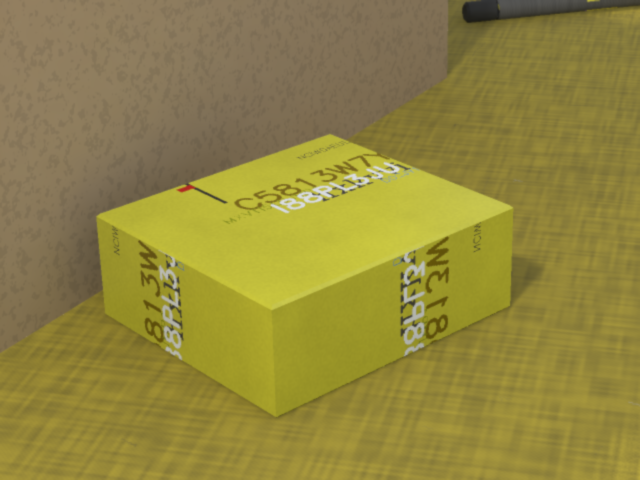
- the box width estimate: 10 centimetres
